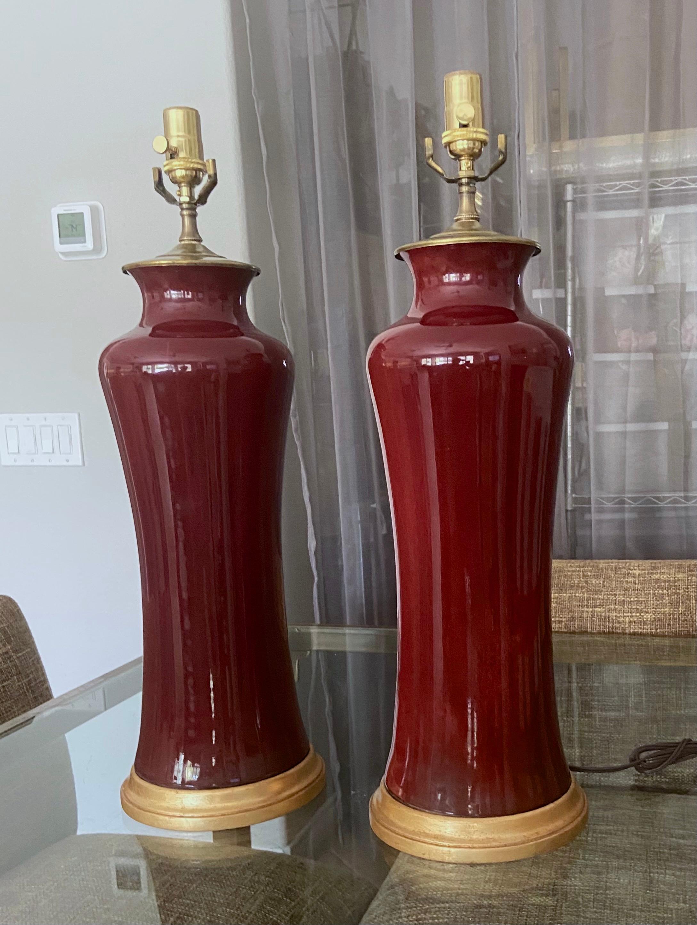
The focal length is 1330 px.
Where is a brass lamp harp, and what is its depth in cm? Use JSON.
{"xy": [465, 146], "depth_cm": 108.6}
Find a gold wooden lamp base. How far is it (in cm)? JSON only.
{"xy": [478, 831], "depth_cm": 106.9}
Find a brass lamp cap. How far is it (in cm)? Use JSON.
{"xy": [187, 195], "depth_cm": 117.4}
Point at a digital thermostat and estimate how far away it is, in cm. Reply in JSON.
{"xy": [79, 230], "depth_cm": 238.1}
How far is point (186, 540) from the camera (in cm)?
115.3
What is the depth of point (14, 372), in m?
2.484
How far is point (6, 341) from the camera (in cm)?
248.2
